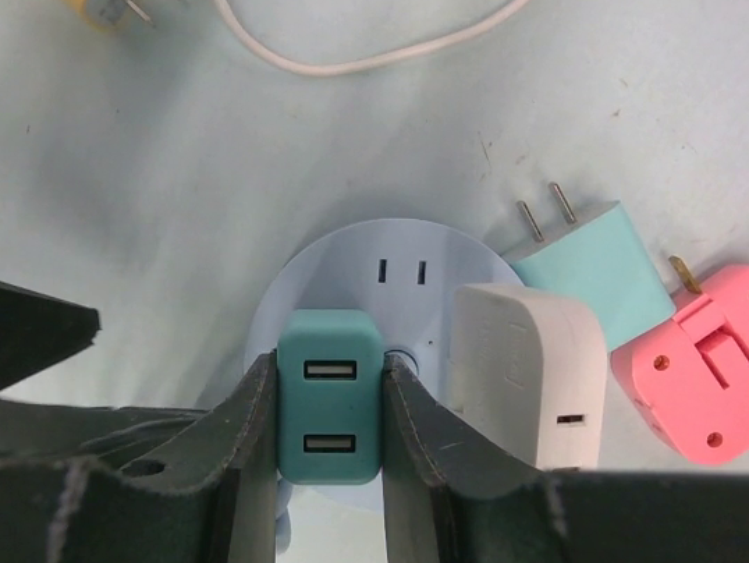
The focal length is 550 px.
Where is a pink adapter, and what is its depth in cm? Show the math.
Pixel: (698, 375)
Opposite edges: (694, 279), (694, 460)
Apparent size = 460 - 279 = 181 px
Real size ≈ 6.6 cm
Depth = focal length * real size / apparent size = 550 * 6.6 / 181 = 20.1 cm
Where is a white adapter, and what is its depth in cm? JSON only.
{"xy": [528, 350], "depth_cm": 12.6}
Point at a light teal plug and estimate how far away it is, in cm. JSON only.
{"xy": [329, 358], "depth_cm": 13.1}
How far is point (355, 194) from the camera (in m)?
0.20
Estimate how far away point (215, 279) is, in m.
0.20
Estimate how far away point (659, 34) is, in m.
0.19
